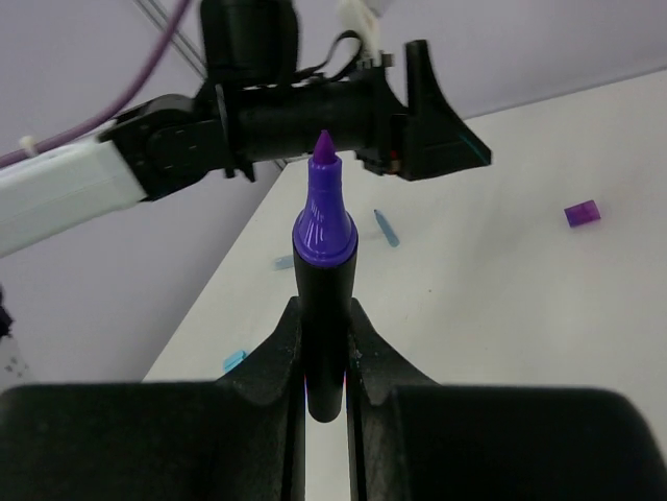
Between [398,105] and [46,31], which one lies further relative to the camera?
[46,31]

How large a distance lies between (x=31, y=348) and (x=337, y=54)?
2.452 feet

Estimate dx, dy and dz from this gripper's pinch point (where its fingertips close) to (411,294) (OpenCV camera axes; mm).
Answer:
(105, 35, 379)

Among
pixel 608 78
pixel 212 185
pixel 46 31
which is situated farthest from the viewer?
pixel 212 185

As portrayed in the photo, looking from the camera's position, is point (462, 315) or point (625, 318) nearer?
point (625, 318)

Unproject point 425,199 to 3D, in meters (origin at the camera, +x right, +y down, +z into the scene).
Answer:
(0.146, -0.080, 0.633)

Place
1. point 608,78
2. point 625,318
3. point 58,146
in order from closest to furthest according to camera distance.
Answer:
point 58,146, point 625,318, point 608,78

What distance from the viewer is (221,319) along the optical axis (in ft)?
2.461

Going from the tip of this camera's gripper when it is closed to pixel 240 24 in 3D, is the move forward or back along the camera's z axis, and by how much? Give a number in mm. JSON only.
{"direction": "forward", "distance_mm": 110}

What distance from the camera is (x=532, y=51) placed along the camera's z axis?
0.604m

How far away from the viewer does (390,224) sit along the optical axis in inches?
25.36

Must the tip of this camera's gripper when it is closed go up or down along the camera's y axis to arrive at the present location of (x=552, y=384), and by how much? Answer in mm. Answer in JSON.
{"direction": "down", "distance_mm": 99}

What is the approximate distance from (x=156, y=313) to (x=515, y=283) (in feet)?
2.300

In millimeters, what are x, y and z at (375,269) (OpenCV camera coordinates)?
(64, 26, 597)

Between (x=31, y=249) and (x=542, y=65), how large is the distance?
2.903 feet

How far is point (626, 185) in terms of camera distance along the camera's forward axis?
44.8 cm

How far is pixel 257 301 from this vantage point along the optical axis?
72.0 centimetres

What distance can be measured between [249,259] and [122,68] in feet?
1.488

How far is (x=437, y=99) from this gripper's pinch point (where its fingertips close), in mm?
216

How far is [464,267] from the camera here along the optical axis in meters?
0.506

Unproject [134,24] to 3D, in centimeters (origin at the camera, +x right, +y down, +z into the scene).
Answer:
(-39.9, -46.0, 81.6)

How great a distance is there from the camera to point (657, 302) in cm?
35.7

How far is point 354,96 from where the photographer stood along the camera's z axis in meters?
0.312

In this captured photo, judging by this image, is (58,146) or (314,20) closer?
(58,146)

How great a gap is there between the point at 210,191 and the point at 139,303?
0.291 meters

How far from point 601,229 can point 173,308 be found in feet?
2.571

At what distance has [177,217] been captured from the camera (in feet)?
2.897
